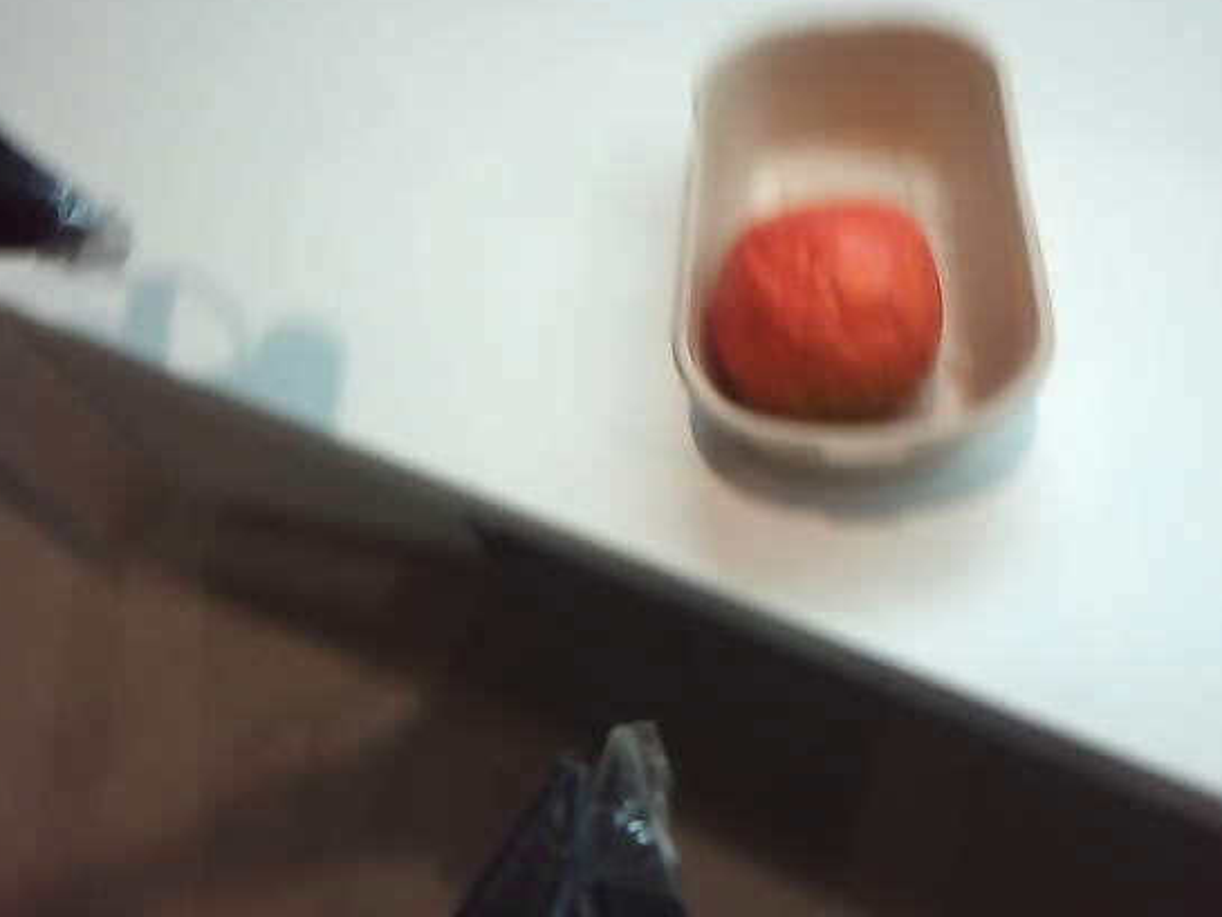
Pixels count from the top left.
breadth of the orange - 70 mm
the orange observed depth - 292 mm
